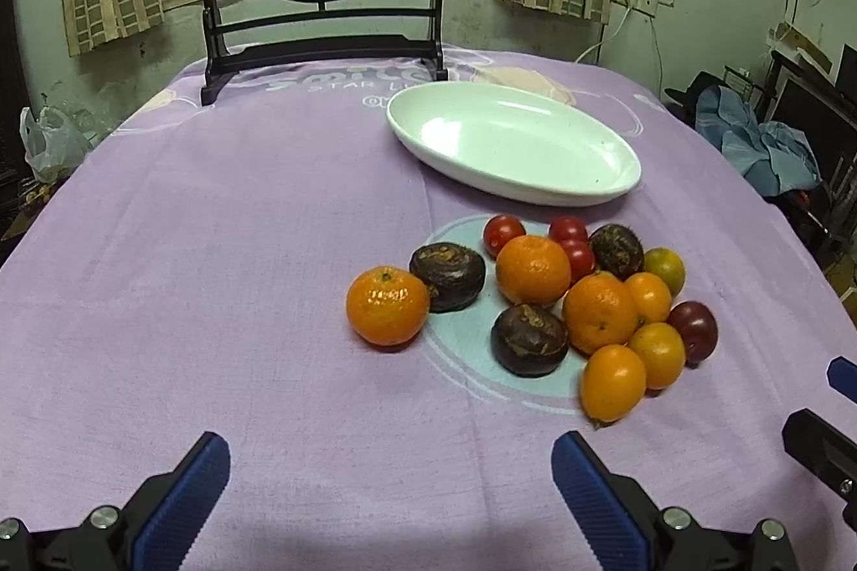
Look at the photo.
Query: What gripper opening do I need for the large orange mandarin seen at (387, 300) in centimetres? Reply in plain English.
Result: My estimate is 4.1 centimetres.
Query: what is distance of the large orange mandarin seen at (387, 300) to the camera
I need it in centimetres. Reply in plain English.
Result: The camera is 19.5 centimetres from the large orange mandarin seen at (387, 300).
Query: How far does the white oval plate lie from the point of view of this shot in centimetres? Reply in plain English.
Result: Somewhere near 36.1 centimetres.
